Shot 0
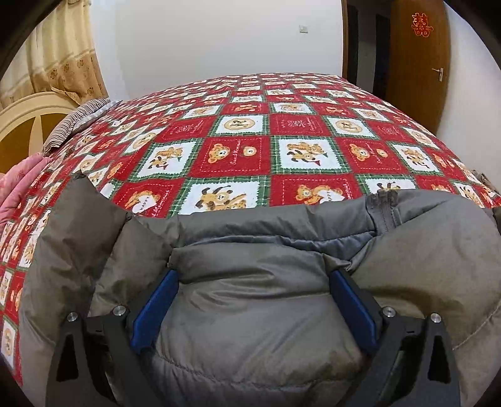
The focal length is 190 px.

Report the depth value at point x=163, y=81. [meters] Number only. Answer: 1.573
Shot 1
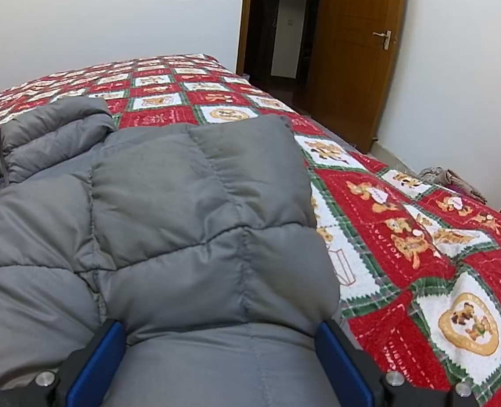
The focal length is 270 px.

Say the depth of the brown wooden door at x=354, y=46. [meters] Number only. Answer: 1.852
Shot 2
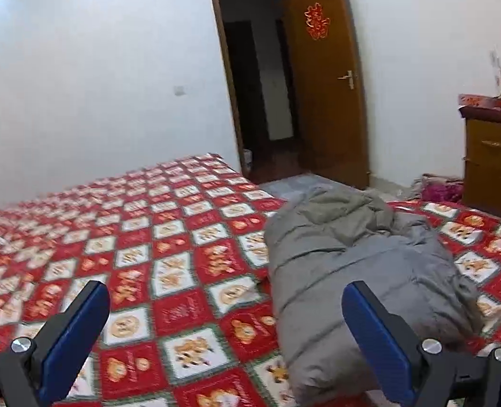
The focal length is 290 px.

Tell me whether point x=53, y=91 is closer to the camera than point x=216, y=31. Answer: Yes.
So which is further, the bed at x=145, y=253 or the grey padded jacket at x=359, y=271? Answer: bed
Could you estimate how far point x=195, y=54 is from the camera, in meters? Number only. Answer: 2.336
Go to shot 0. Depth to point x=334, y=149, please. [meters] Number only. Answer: 0.239
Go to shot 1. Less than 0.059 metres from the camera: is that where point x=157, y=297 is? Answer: No.
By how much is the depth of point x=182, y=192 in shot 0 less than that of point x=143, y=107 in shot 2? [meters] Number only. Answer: 2.111
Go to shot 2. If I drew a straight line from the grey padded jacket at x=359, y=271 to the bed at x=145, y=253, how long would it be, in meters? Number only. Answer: 0.513
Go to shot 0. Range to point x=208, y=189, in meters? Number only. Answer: 0.199
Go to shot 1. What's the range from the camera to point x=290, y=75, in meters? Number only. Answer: 3.924
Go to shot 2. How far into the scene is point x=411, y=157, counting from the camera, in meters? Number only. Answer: 1.910
